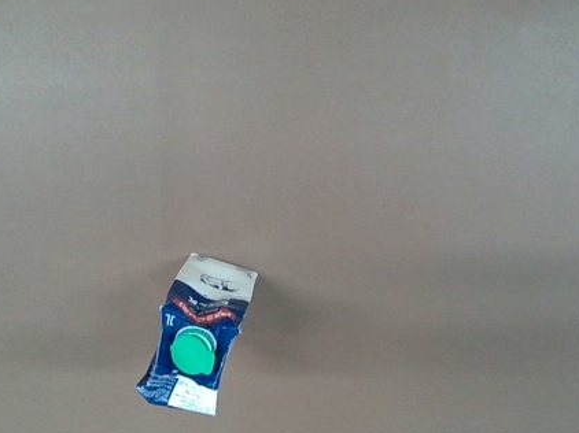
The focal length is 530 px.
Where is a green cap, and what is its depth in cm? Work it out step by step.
Location: (194, 345)
Edge pixels: (193, 326), (193, 374)
Apparent size = 374 - 326 = 48 px
Actual size ≈ 3.5 cm
Depth = focal length × actual size / apparent size = 530 × 3.5 / 48 = 38.6 cm
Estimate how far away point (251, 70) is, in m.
0.53
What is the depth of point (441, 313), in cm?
57.7
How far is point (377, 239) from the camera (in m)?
0.56
